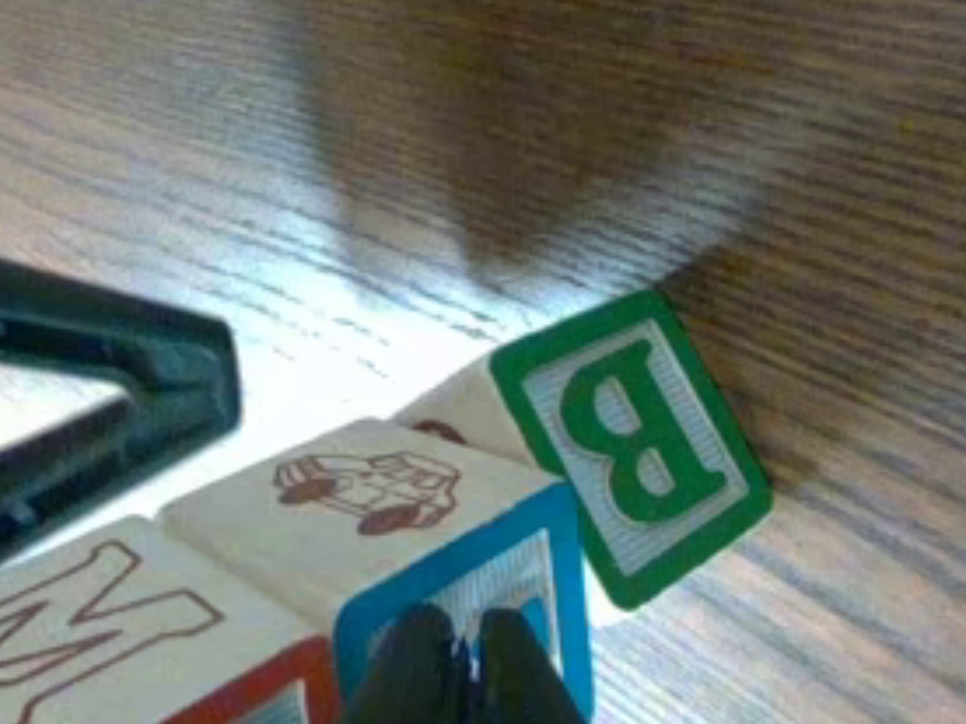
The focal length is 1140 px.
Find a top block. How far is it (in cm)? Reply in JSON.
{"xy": [593, 403], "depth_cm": 12.2}
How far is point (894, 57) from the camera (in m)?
0.108
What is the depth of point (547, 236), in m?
0.148
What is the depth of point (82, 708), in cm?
8.2
